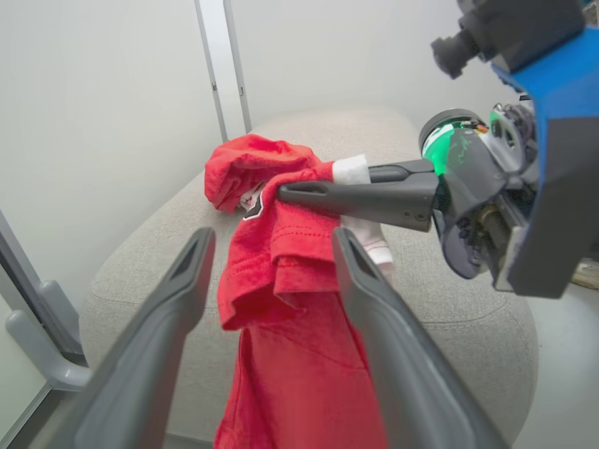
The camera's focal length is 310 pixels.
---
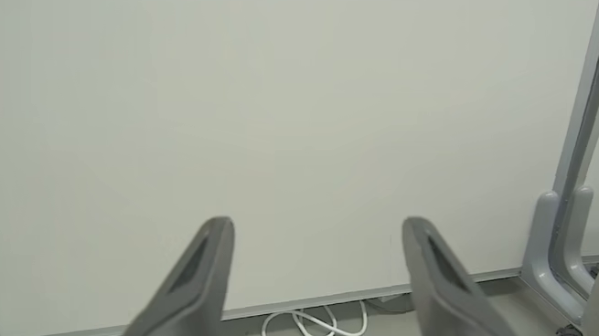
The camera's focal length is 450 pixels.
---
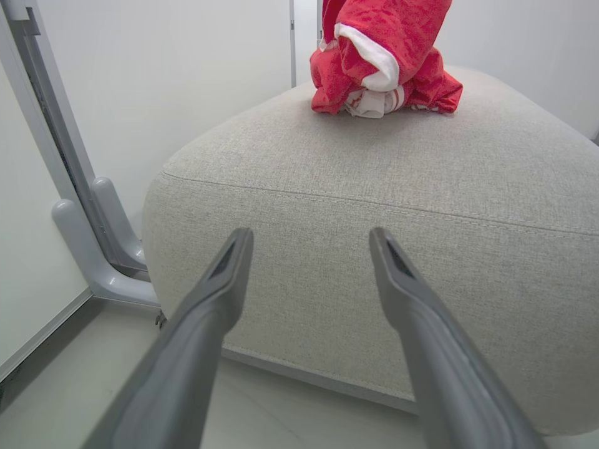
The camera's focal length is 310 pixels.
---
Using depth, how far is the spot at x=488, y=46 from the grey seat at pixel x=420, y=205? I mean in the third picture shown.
Approx. 114.8 cm.
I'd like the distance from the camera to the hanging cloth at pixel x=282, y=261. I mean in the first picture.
Approx. 14.7 cm.
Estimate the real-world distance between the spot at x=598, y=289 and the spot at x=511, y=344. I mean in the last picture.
Approx. 7.7 cm.
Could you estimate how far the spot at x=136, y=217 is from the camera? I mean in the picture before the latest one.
Approx. 65.7 cm.
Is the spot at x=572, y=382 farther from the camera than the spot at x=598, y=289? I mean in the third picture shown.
Yep.
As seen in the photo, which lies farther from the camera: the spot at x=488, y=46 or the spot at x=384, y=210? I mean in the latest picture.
The spot at x=488, y=46.
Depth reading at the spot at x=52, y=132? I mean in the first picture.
Approx. 57.6 cm.
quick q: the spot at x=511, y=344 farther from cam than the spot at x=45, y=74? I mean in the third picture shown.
Nope.
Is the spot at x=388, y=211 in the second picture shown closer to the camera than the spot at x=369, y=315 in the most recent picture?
Nope.
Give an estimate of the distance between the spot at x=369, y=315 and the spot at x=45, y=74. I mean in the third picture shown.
Approx. 54.6 cm.
